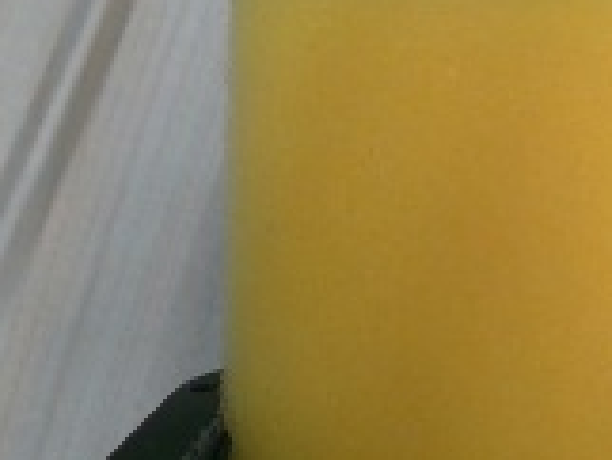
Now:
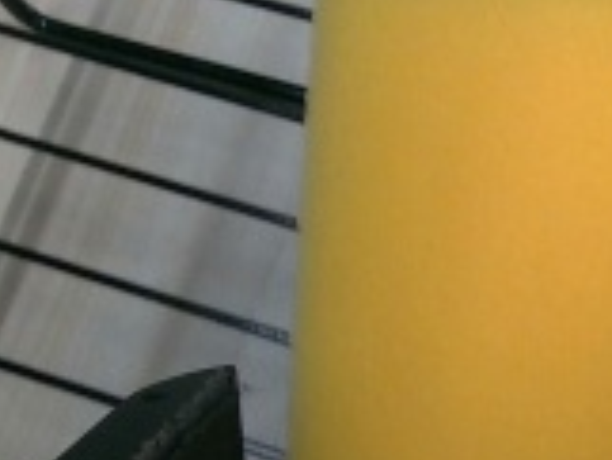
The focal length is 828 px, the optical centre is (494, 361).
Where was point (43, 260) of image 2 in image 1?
out of view
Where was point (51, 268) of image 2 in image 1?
out of view
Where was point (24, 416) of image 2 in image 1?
out of view
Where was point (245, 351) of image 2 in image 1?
out of view
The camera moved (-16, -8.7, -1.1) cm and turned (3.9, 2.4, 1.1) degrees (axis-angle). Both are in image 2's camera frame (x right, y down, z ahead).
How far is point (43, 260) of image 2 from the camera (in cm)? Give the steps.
In image 1: out of view, so can't triangulate
Estimated depth ≈ 15.9 cm
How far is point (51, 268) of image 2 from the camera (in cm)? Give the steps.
In image 1: out of view, so can't triangulate
Estimated depth ≈ 16.2 cm
